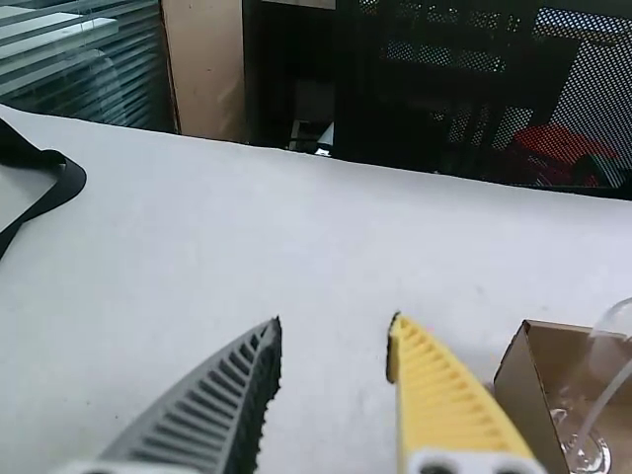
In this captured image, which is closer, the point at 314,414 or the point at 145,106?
the point at 314,414

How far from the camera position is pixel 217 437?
85 millimetres

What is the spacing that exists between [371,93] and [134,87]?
0.633m

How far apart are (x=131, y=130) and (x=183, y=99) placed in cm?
54.3

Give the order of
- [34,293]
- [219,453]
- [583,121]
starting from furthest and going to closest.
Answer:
[583,121], [34,293], [219,453]

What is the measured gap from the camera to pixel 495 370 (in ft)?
0.876

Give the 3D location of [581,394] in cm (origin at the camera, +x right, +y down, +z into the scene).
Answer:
(12.1, 7.1, 20.4)

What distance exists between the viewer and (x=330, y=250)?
0.347 meters

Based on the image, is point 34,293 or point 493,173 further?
point 493,173

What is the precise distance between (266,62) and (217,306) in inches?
57.85

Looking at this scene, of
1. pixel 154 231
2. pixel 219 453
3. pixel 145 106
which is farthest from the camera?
pixel 145 106

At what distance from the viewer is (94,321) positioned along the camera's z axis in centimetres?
27.2

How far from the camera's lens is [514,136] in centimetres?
56.3

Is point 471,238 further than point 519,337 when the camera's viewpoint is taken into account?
Yes

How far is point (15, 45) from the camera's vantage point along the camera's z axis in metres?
0.692

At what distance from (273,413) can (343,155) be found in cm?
49.8

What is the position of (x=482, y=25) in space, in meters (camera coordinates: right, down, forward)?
(0.171, -0.221, 0.463)

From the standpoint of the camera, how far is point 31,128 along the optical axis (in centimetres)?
47.0

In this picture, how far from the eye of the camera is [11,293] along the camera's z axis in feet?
0.932

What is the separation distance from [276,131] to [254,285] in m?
1.575

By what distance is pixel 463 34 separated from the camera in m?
0.479

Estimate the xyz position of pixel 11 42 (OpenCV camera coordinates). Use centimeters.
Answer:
(-47.1, -30.2, 68.4)

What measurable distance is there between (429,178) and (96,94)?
744 mm
